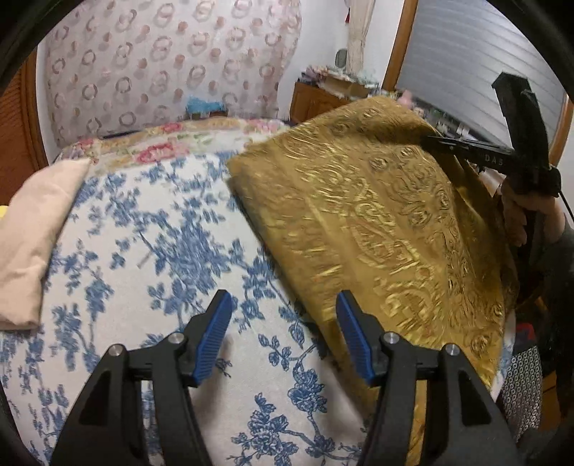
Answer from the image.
Prompt: I need the actual distance from the point at (227,288) to the point at (188,193), not the on-screen one. Use centimetres. Round it.
Response: 13 centimeters.

Prompt: For my depth test, please say which of the point at (247,54) and the point at (134,361) is the farther object.
Response: The point at (247,54).

Prompt: So how far away from us is the point at (274,91) in this picture? Use centimetres. Round it.
Response: 174 centimeters.

Prompt: Looking at this photo, is the point at (115,331) or the point at (114,165) farther from where the picture was taken?
Response: The point at (114,165).

